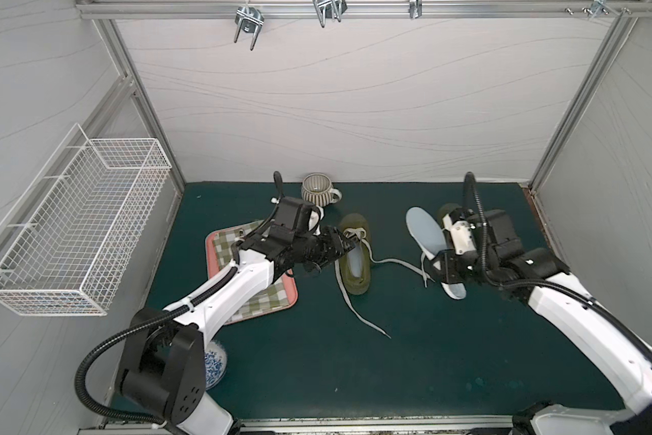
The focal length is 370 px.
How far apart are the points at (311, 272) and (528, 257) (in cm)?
42.6
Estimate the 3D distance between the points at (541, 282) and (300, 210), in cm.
40.7
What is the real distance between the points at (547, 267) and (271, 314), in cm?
63.7
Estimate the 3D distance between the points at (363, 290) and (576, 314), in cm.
53.6
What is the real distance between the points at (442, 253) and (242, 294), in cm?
38.0
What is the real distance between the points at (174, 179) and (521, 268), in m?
1.064
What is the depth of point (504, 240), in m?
0.611
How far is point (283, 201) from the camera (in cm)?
67.6
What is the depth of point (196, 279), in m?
1.004
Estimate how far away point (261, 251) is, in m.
0.613
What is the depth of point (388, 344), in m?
0.908
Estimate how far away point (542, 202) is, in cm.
126.0
